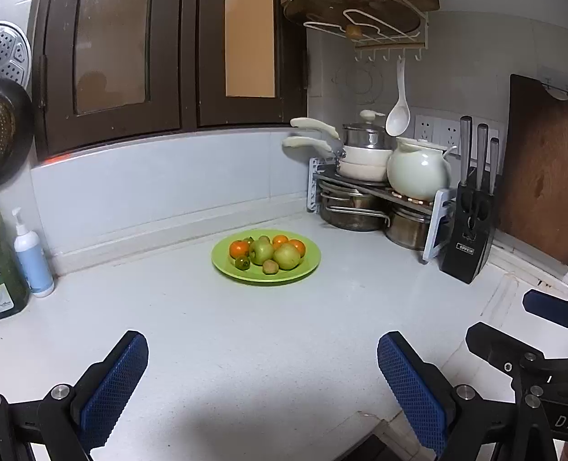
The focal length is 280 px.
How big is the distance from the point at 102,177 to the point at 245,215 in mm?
375

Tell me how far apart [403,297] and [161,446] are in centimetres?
43.9

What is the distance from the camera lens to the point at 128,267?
0.53m

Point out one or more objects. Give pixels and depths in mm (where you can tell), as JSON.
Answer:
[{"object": "kiwi", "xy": [269, 267], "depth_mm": 507}, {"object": "green plate", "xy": [302, 270], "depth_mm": 506}, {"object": "pot rack", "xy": [399, 197], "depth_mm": 591}, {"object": "wooden board", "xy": [552, 182]}]

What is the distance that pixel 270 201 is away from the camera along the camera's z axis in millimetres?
772

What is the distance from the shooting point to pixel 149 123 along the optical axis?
1.893ft

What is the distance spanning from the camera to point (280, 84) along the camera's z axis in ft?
2.46

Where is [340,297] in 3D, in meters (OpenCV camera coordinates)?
(0.098, 0.112, 0.461)

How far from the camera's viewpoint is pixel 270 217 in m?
0.78

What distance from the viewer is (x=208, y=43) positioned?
58.2 centimetres

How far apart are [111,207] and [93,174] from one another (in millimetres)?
87

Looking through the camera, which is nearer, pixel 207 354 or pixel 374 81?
pixel 207 354

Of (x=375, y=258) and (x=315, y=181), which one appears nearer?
(x=375, y=258)

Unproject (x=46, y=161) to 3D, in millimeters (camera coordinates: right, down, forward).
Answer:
(-502, -164, 425)

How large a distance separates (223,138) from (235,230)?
23.8 centimetres

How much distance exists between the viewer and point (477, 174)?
431 millimetres

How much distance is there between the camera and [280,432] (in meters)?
0.23

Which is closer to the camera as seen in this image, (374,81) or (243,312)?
(243,312)
